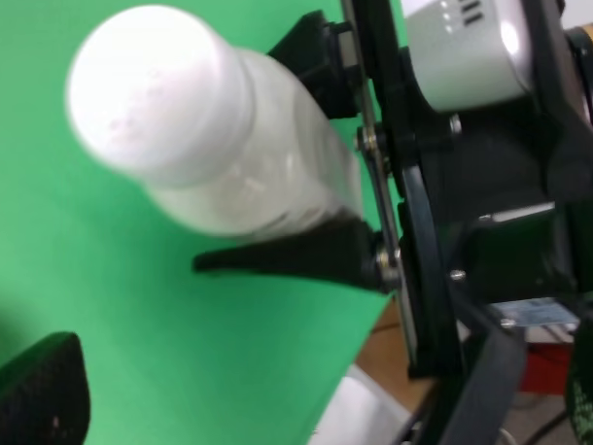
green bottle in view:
no
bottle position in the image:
(x=212, y=153)
